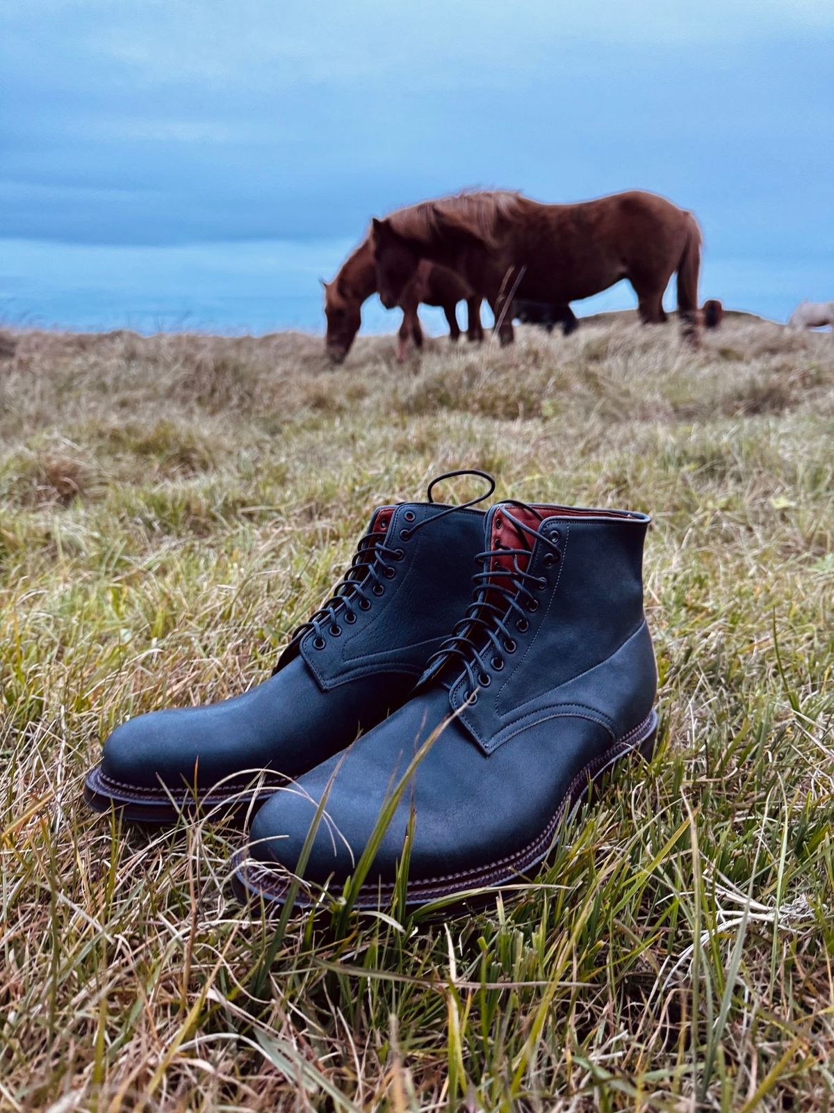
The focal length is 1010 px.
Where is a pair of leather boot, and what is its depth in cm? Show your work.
Pixel: (420, 709)
Edges: (94, 807), (642, 589)
Size in the image = sqrt((642 - 94)^2 + (807 - 589)^2) = 590 px
Real size: about 31.0 cm
Depth = focal length * real size / size in the image = 1010 * 31.0 / 590 = 53.1 cm
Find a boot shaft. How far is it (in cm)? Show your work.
Pixel: (556, 623)
Edges: (492, 750), (594, 510)
Size in the image = sqrt((594 - 492)^2 + (750 - 510)^2) = 261 px
Real size: about 14.0 cm
Depth = focal length * real size / size in the image = 1010 * 14.0 / 261 = 54.2 cm
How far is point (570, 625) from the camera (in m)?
0.545
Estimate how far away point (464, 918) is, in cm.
45.9
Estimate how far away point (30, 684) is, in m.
0.612
